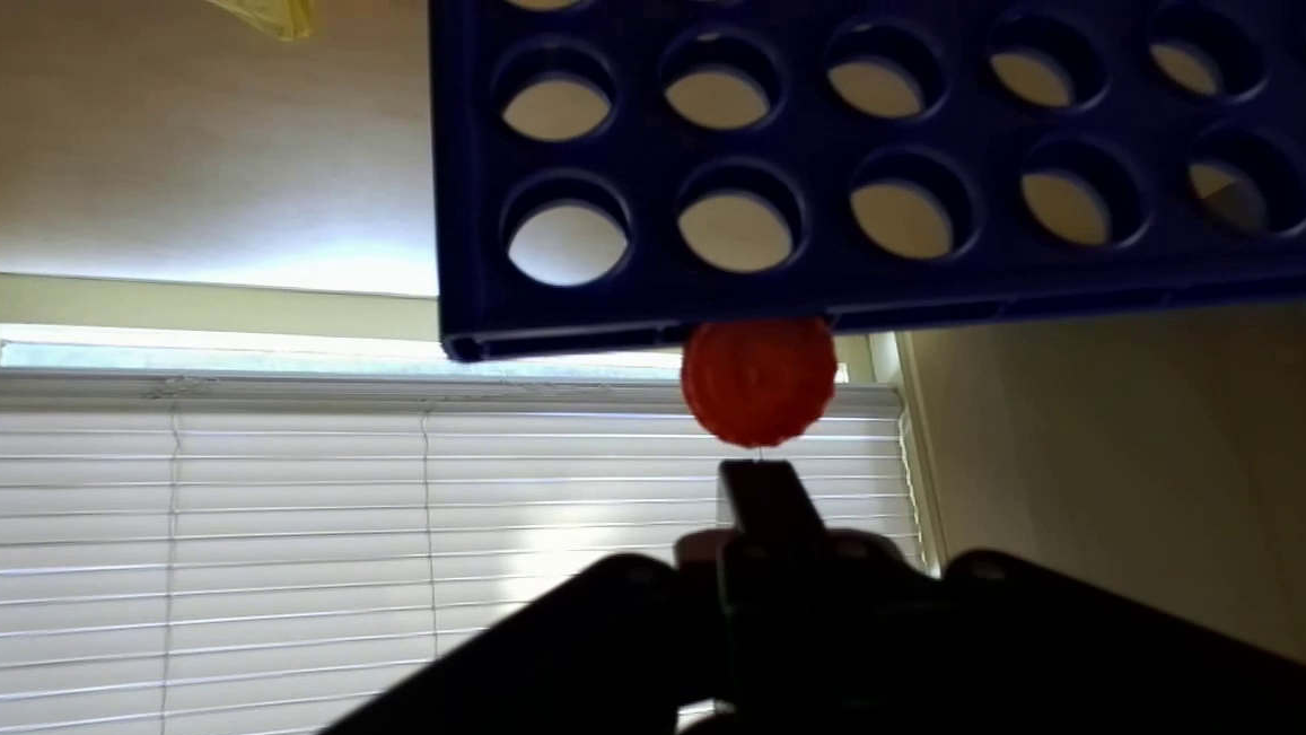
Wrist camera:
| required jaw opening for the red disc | 2.9 centimetres |
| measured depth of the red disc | 15.9 centimetres |
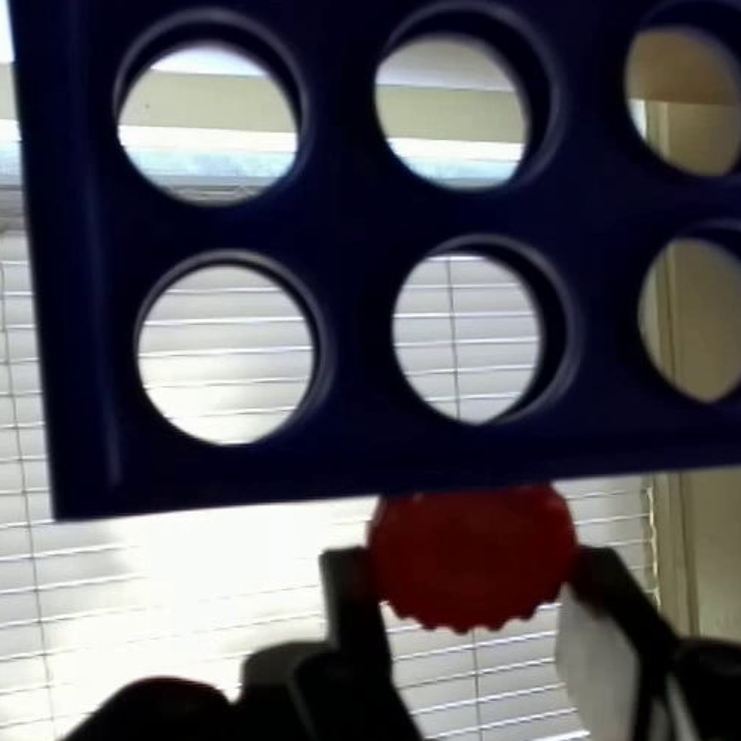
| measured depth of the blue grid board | 14.7 centimetres |
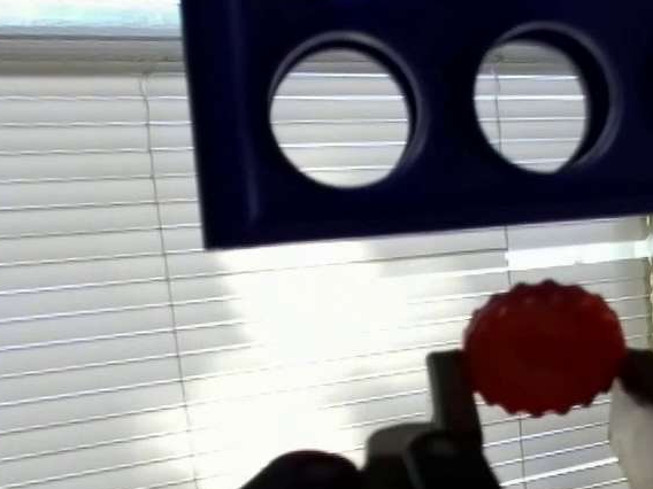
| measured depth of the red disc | 15.6 centimetres |
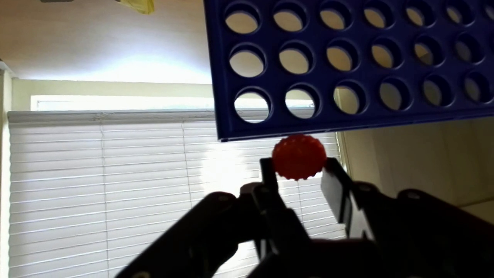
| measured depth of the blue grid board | 22.0 centimetres |
